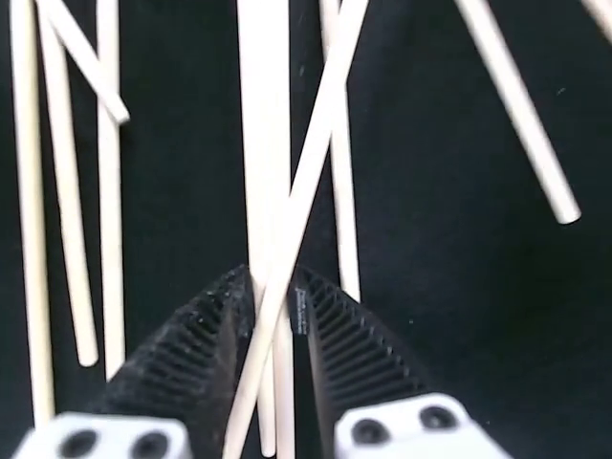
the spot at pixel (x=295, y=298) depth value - 12.2 cm
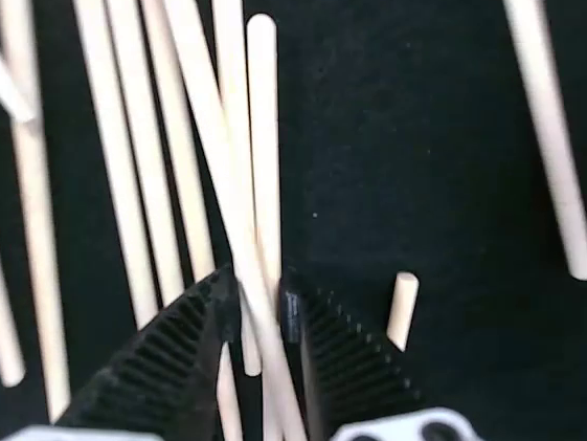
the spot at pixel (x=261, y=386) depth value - 14.3 cm
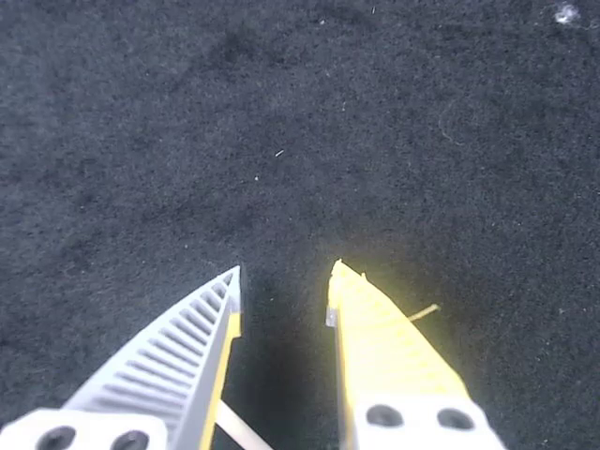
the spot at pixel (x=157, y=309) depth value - 14.6 cm
